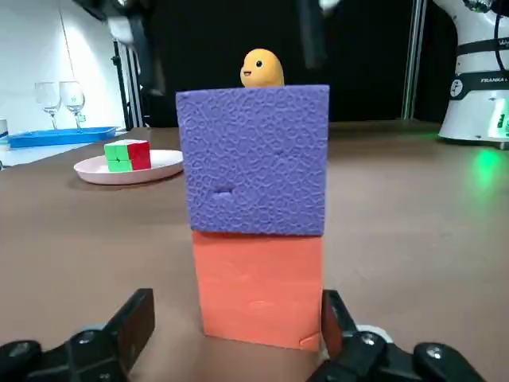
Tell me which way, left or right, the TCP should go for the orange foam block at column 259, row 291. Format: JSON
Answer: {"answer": "right"}
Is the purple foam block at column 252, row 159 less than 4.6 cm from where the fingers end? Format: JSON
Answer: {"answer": false}
